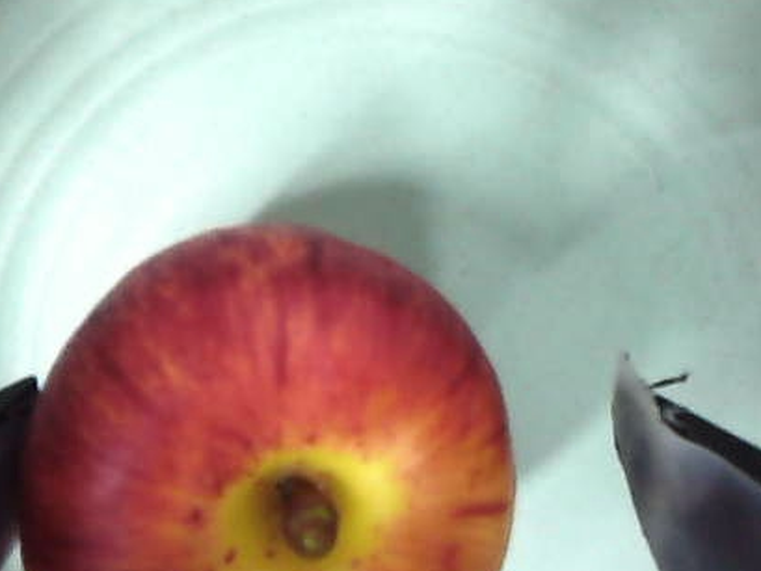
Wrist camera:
**Question:** how far ahead of the gripper tips is the cream-white plate seen at (467, 51) along its axis
[inches] Digits only.
**Answer:** 2.0

**Question:** Sideways adjustment for the cream-white plate seen at (467, 51) in inches?
**Answer:** 1.0 to the right

**Question:** How far do the fingertips need to slide left or right to match up with the apple seen at (270, 445) in inches?
**Answer:** 0.3 to the left

**Question:** on the wrist cam picture how far up or down is the cream-white plate seen at (467, 51) from where the fingers aim
[inches]
**Answer:** 1.9 up

